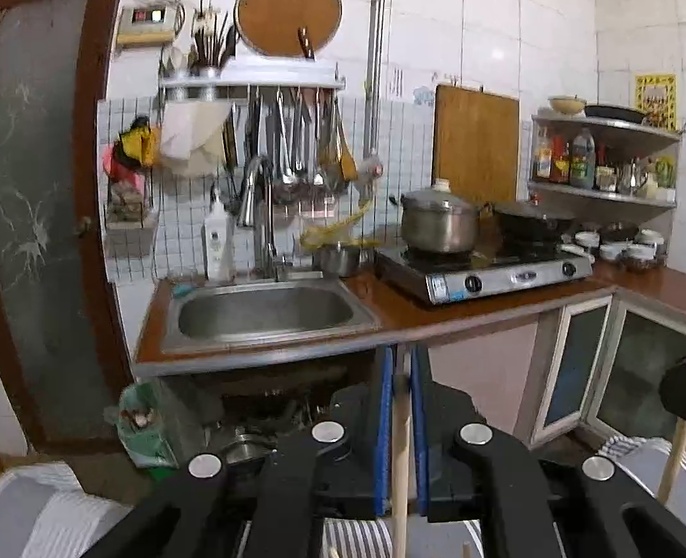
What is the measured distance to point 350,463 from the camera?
72 mm

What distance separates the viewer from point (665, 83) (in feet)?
3.959

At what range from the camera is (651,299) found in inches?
40.40

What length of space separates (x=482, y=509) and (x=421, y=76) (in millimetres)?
1495

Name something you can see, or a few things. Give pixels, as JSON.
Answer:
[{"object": "long pale wooden utensil handle", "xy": [401, 499]}]

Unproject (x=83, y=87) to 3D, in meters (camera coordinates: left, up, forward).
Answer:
(0.865, 0.586, 0.954)

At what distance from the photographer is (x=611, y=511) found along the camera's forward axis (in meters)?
0.046

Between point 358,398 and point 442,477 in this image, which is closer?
point 442,477

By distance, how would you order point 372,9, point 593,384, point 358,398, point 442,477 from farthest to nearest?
point 593,384
point 372,9
point 358,398
point 442,477

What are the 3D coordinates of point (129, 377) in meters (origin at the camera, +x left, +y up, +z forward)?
(0.805, -0.364, 1.282)

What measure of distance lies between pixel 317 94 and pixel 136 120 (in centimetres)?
57.1

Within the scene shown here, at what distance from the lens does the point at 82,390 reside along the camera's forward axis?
4.078 feet

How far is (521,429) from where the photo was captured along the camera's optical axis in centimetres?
128.8

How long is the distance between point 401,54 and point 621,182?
3.504 feet

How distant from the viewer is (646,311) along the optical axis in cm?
104.7

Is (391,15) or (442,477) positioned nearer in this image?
(442,477)

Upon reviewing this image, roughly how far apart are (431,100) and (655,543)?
4.954ft

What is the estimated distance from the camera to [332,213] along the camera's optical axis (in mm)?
1322
